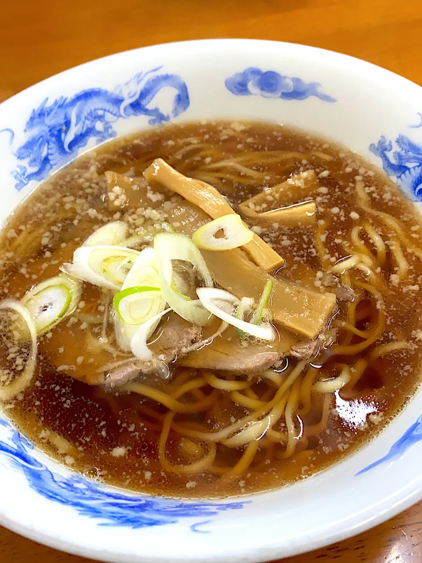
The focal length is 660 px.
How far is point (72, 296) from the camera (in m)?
0.292
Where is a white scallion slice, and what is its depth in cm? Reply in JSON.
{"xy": [147, 301], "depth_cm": 26.9}
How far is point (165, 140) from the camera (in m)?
0.355
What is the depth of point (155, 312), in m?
0.269
